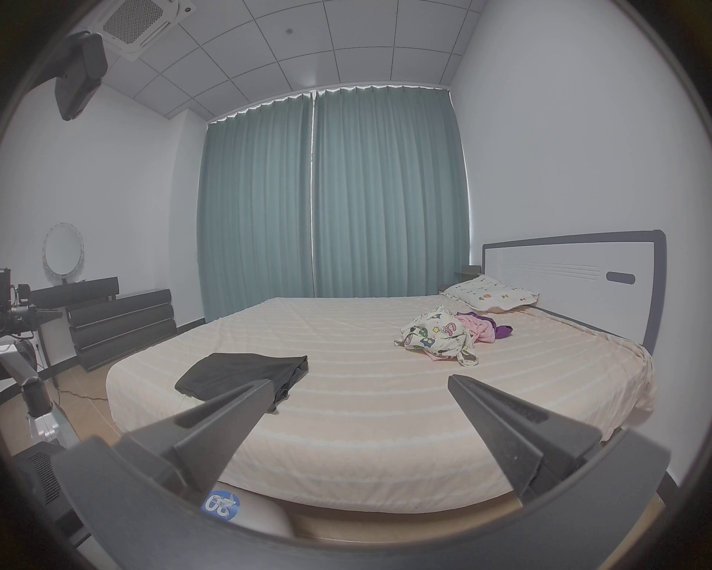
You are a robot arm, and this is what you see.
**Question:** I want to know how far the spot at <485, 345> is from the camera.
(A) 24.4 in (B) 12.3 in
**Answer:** (A)

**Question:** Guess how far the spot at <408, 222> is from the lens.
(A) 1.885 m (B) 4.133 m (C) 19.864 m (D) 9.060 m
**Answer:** (A)

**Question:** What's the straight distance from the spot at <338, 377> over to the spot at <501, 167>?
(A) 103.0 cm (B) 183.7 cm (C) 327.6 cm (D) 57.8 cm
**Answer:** (B)

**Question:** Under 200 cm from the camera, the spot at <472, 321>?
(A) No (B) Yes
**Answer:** (B)

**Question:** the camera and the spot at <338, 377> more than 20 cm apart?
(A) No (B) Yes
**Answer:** (B)

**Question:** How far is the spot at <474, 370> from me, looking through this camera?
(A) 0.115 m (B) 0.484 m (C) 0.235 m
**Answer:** (B)

